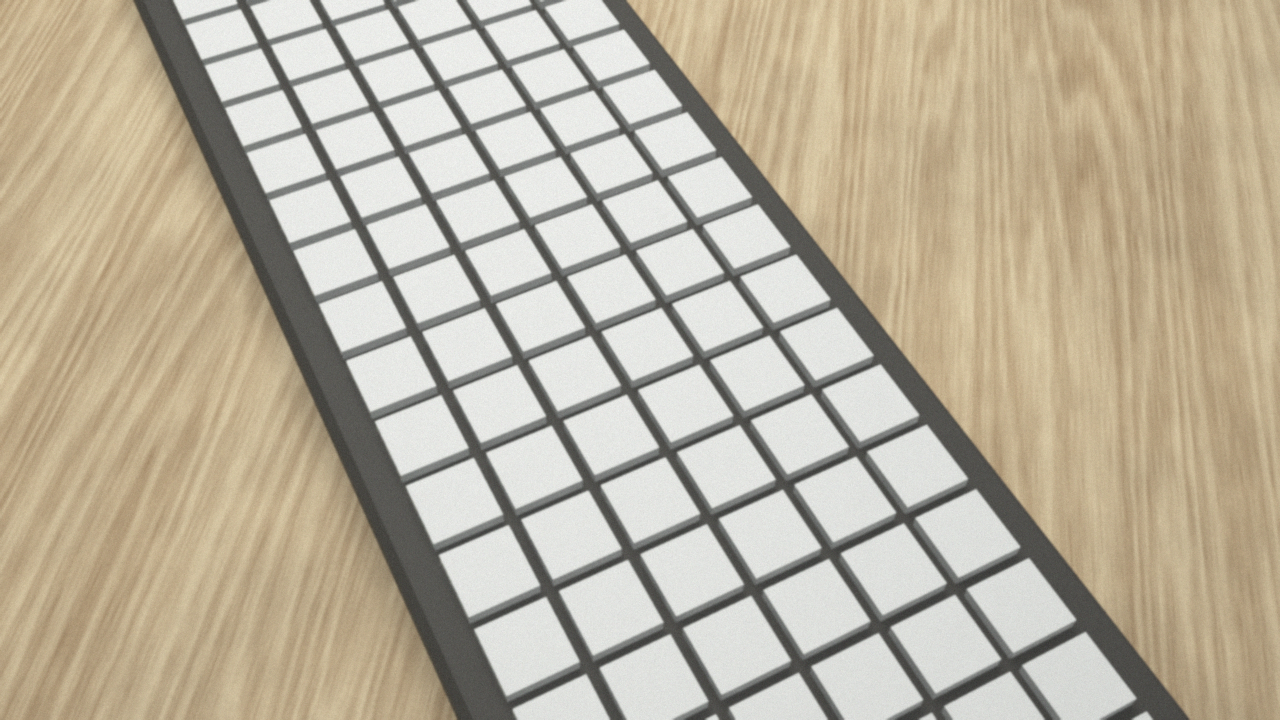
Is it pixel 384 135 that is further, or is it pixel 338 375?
pixel 384 135

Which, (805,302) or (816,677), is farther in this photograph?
(805,302)

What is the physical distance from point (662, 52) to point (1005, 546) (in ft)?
0.575

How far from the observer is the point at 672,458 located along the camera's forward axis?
30.2 centimetres

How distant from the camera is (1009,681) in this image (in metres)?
0.269

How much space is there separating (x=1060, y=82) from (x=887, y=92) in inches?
2.06

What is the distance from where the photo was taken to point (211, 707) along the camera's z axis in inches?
11.06

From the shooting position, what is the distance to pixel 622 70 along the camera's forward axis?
1.229 ft

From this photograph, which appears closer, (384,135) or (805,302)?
(805,302)

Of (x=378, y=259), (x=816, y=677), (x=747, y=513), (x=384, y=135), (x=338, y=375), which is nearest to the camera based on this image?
(x=816, y=677)

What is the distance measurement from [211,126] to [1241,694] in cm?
28.9

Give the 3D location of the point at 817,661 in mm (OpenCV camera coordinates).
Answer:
(36, 61, 274)

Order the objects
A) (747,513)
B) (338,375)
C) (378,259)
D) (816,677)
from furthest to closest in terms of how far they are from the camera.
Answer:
(378,259)
(338,375)
(747,513)
(816,677)

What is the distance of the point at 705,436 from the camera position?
306 mm

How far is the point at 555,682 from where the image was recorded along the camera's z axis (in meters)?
0.270

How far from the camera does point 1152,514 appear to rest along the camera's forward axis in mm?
312

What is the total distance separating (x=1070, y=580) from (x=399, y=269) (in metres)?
0.172

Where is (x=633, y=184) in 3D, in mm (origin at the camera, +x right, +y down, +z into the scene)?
(-2, -46, 351)

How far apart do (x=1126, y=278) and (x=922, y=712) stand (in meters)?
0.145

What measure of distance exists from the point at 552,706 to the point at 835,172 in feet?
0.588

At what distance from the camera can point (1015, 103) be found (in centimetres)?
39.3

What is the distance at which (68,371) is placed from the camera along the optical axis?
0.332 meters

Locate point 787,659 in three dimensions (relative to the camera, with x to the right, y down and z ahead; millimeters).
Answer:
(30, 60, 271)
